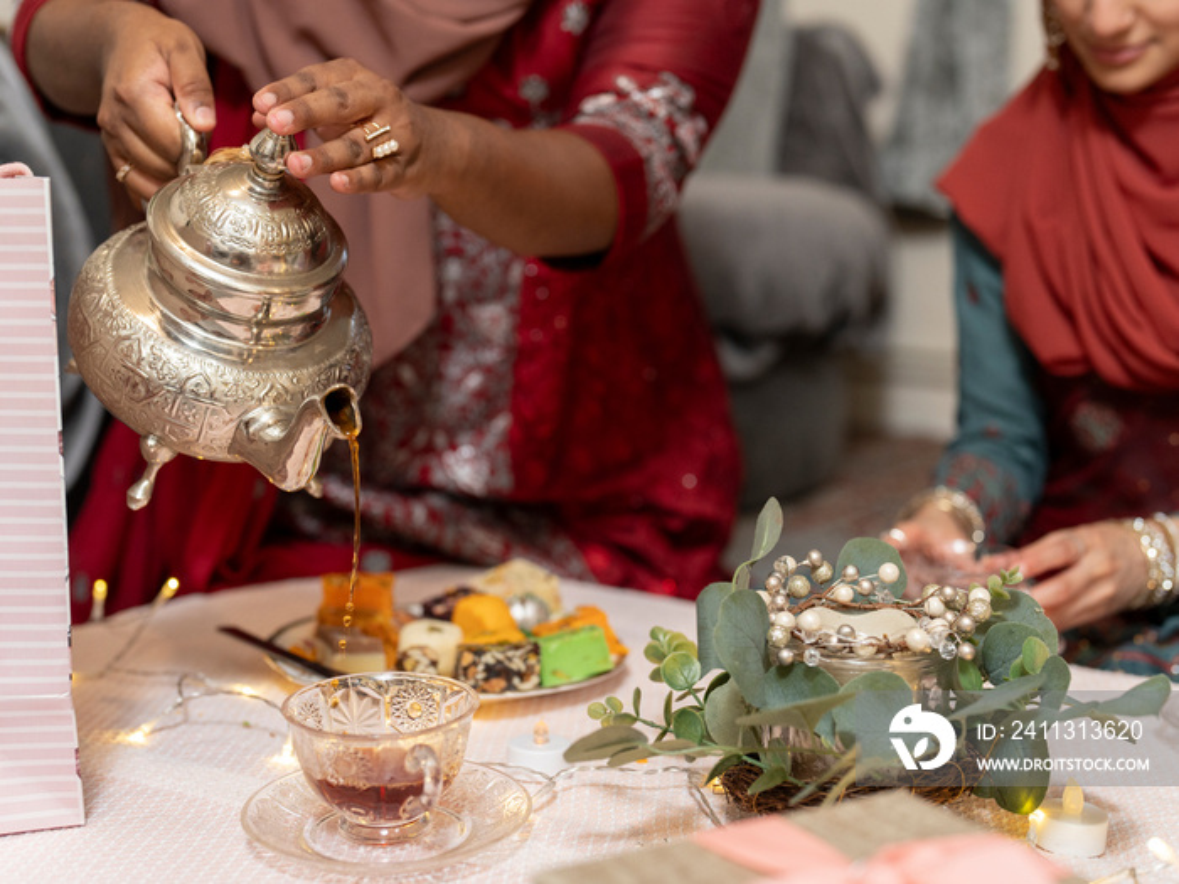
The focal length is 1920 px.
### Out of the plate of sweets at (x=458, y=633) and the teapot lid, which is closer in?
teapot lid

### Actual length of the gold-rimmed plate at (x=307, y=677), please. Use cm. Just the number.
22.8

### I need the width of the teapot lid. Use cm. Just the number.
10.6

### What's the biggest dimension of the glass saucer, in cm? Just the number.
13.9

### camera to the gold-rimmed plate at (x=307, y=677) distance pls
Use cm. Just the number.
114.8

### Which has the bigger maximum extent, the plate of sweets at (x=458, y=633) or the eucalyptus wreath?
eucalyptus wreath

